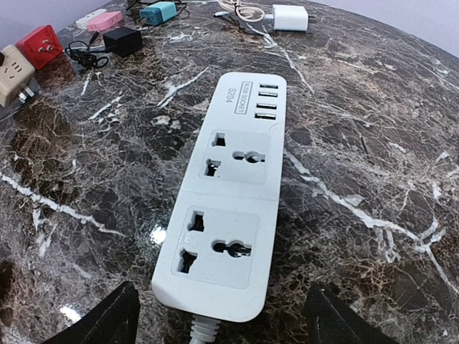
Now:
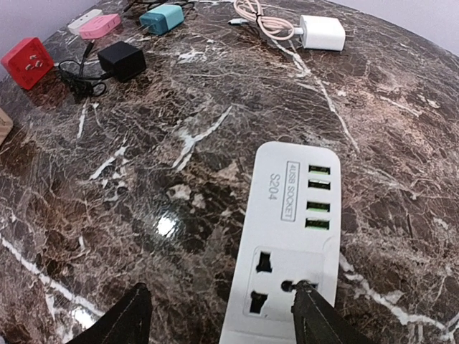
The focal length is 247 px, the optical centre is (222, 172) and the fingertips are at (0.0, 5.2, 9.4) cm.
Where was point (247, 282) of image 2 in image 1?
[204, 152]
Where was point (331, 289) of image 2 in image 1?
[277, 159]
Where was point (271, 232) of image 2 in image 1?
[225, 120]
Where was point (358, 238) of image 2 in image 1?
[312, 149]
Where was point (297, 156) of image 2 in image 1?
[251, 79]
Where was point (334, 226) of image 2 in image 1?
[280, 118]
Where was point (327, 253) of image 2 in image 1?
[273, 133]
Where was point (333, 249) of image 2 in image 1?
[278, 131]
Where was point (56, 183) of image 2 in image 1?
[58, 126]
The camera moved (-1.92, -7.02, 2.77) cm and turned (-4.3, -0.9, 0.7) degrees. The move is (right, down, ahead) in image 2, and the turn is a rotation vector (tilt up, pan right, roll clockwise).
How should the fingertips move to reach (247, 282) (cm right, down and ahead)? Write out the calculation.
Match in image 1: (204, 152)
Lens distortion: small
With the camera's turn undone = (204, 152) rotated by (4.3, 0.9, -0.7) degrees = (207, 133)
Shift in y = 133 - 282 = -149 px
Pixels from centre = 133 - 172 = -39 px
Depth = (focal length · move down - pixels from centre · move ahead) / shift = (247 · (-7.02) - (-39) · 2.77) / (-149) = (-1733.94 - (-108.03)) / (-149) = -1625.91 / (-149) = 10.9 cm
Right of the camera ≈ 1.2 cm
Down from the camera ≈ 5.2 cm
From the fingertips = (right, down, depth) - fingertips = (1.2, 5.2, 10.9) - (0.0, 5.2, 9.4) = (1.2, 0.0, 1.5) cm
Between the fingers? maybe
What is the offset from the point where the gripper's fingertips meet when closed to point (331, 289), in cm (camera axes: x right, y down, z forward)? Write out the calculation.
Match in image 1: (277, 159)
Lens distortion: too large to triangulate
Depth ≈ 9.6 cm
Right of the camera ≈ 4.9 cm
Down from the camera ≈ 5.3 cm
From the fingertips = (right, down, depth) - fingertips = (4.9, 5.3, 9.6) - (0.0, 5.2, 9.4) = (4.9, 0.1, 0.2) cm
Between the fingers? maybe
